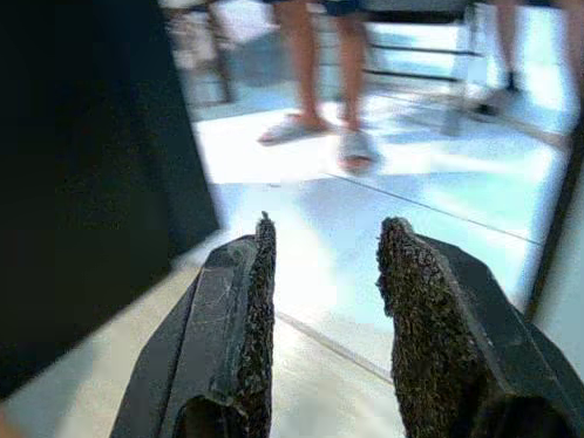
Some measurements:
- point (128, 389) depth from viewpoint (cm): 7
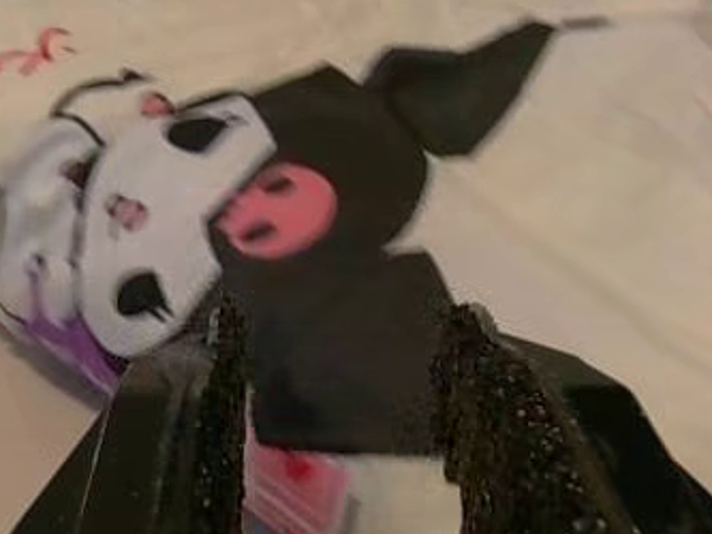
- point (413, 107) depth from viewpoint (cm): 31
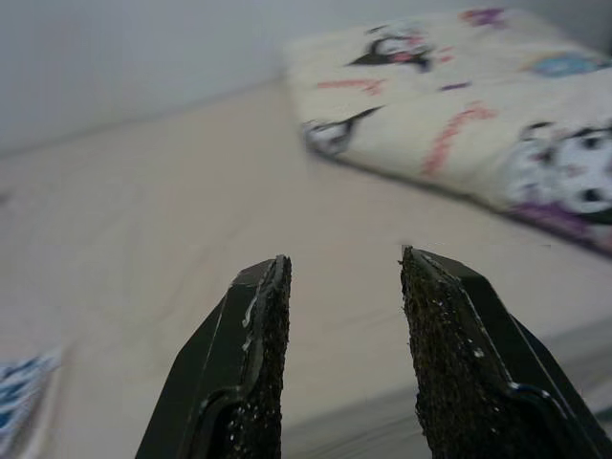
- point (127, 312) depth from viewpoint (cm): 56
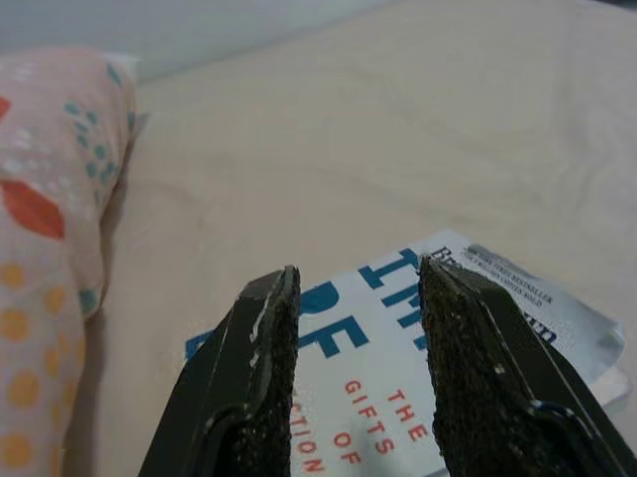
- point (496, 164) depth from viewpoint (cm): 34
